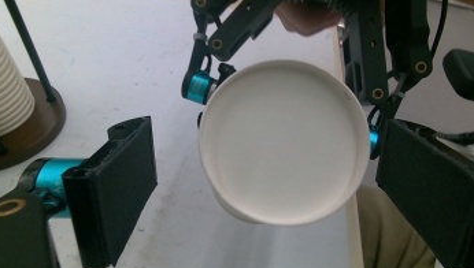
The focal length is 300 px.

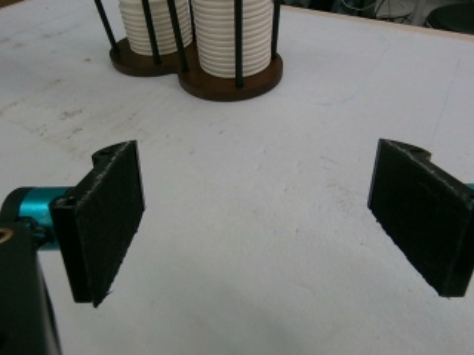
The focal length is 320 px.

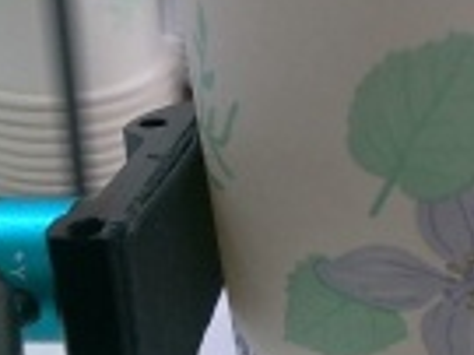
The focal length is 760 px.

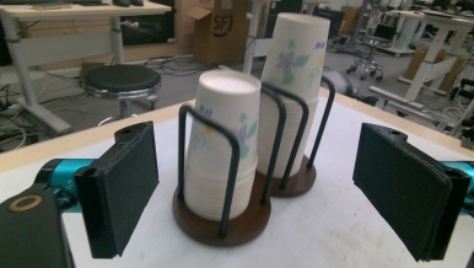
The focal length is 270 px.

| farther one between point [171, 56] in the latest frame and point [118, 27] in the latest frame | point [171, 56] in the latest frame |
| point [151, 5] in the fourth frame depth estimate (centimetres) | 151.2 |
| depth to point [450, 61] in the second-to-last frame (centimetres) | 6.1 |
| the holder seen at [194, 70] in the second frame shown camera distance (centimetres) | 32.0 |
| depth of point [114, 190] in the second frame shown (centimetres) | 8.9 |
